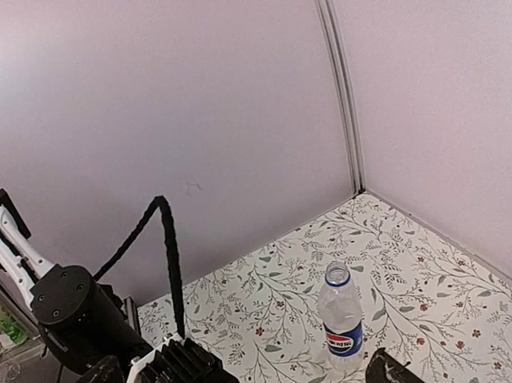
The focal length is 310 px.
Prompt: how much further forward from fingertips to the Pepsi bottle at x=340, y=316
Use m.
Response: Roughly 0.209 m ahead of the tips.

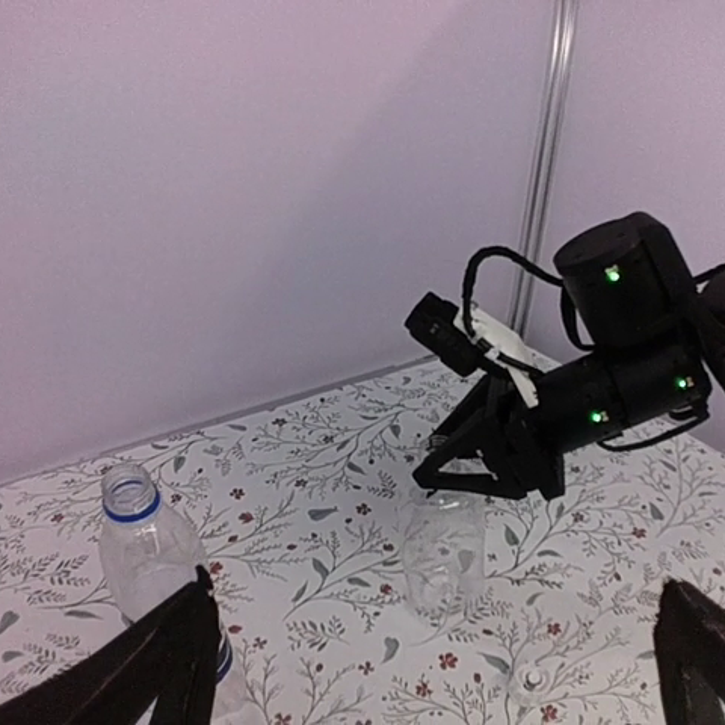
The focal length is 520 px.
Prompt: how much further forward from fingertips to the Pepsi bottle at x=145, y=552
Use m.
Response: Roughly 0.090 m ahead of the tips.

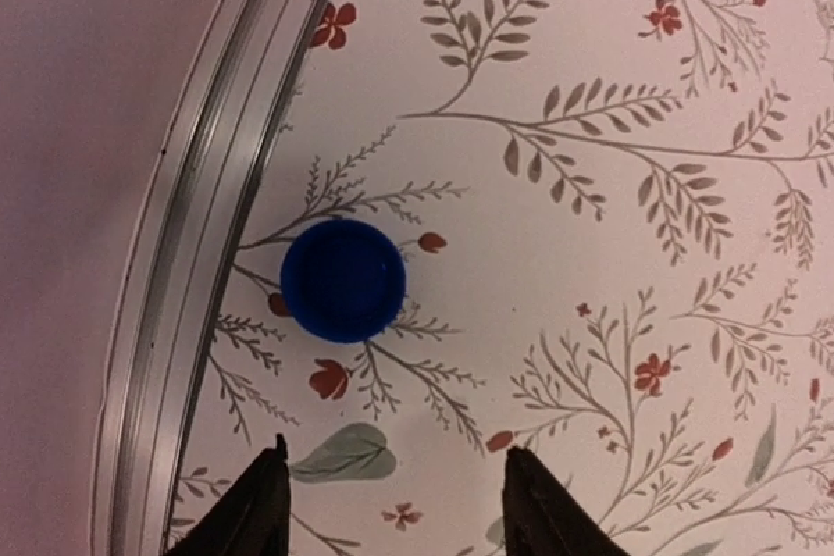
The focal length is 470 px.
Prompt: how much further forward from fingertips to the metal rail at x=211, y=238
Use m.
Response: Roughly 0.054 m ahead of the tips.

